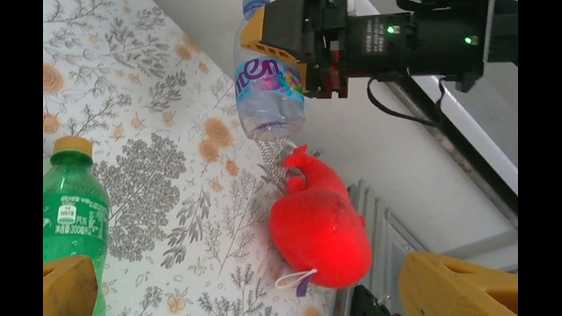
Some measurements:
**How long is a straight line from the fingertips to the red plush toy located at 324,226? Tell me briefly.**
Around 0.300 meters, I'd say.

